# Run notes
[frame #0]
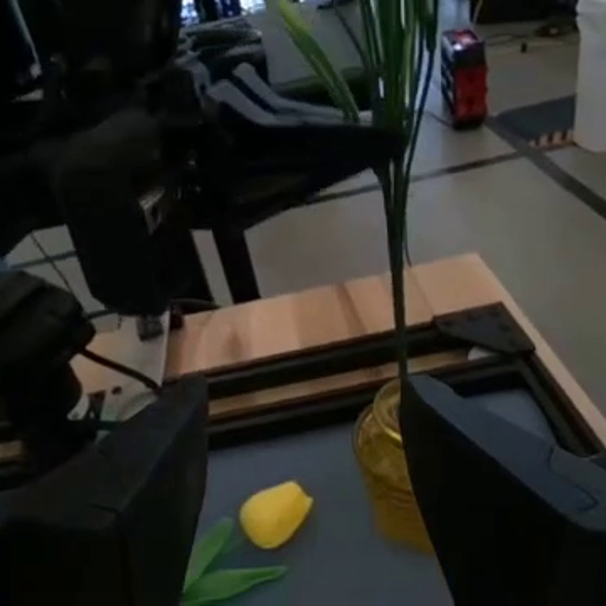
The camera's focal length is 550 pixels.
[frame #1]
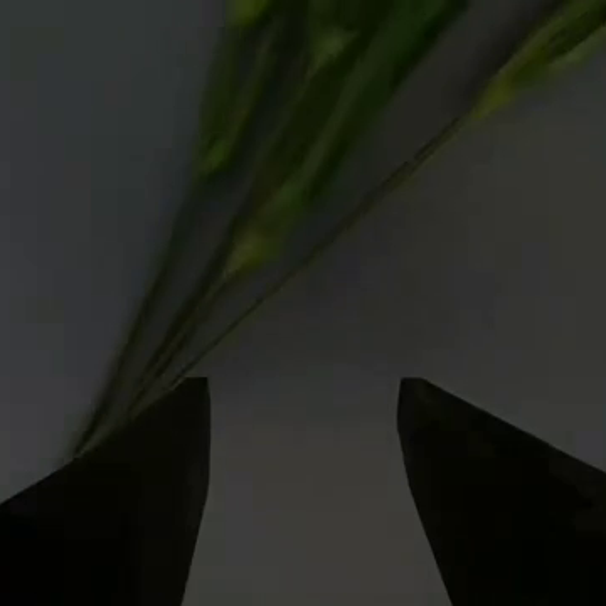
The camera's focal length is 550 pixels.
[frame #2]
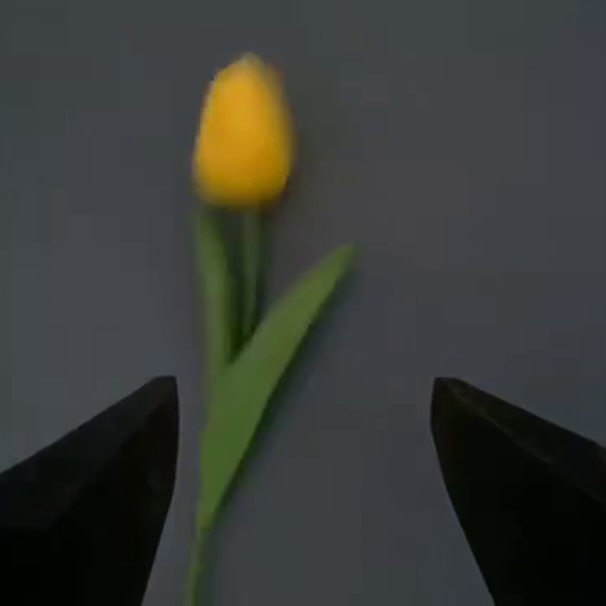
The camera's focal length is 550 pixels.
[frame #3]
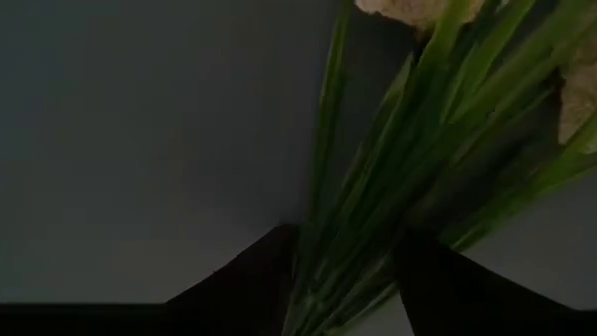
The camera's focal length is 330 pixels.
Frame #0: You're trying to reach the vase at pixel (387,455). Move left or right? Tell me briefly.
Right, judging by the image.
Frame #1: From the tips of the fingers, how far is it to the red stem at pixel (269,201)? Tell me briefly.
The fingertips are 40 mm from the red stem at pixel (269,201).
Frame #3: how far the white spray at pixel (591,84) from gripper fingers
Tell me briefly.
It measures 79 mm.
